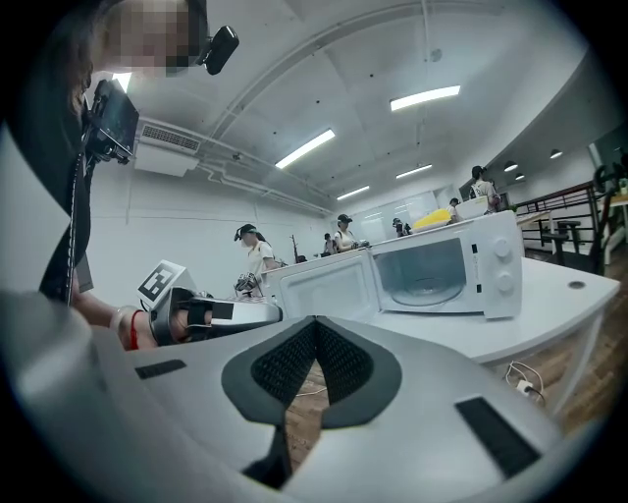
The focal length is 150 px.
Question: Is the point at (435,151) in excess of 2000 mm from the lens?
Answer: Yes.

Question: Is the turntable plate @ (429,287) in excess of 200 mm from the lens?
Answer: Yes.

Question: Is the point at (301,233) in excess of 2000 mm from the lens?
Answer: Yes.

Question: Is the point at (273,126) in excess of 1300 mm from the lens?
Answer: Yes.

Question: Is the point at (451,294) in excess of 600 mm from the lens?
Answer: No.

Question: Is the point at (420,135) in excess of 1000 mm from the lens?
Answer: Yes.

